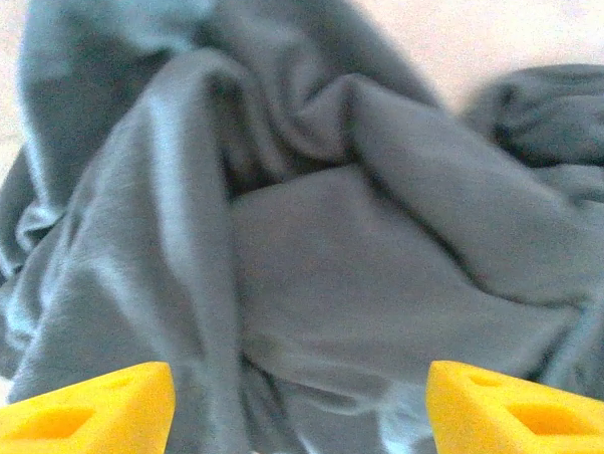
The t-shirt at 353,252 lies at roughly 149 millimetres from the camera.
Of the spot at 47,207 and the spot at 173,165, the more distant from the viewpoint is the spot at 47,207.
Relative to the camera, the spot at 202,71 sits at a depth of 130 millimetres.
